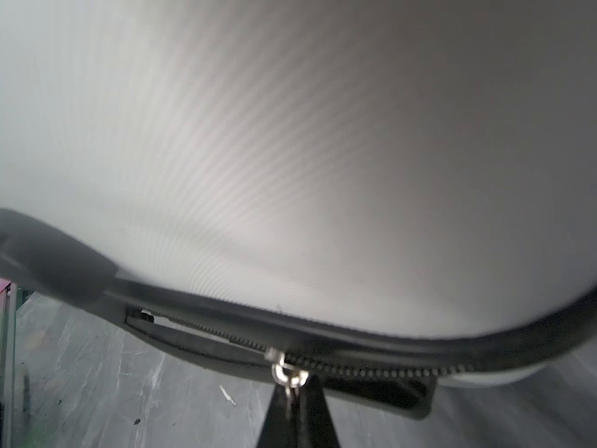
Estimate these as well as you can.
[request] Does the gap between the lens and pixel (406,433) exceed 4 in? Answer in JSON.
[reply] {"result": true}
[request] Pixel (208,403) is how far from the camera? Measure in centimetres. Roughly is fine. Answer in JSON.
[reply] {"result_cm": 21}
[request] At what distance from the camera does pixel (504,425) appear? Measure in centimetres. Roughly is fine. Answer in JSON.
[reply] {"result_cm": 14}
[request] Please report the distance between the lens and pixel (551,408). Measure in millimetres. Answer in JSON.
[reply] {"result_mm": 133}
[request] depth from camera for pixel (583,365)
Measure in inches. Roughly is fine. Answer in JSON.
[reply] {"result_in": 5}
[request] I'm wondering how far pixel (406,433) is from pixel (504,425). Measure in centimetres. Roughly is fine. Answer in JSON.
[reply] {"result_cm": 4}
